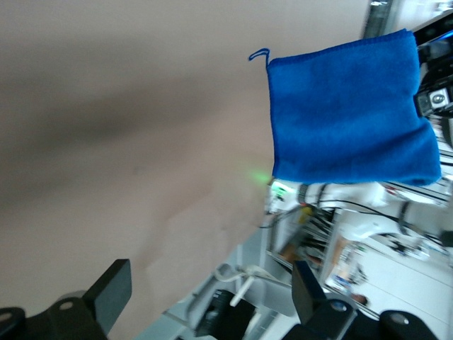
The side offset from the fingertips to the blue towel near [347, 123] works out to 14.5 centimetres right.
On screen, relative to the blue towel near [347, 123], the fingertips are lower.
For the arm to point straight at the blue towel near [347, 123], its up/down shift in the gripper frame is 10.5 centimetres up.
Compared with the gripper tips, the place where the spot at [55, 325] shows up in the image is lower.
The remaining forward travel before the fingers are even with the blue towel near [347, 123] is 15.7 centimetres.
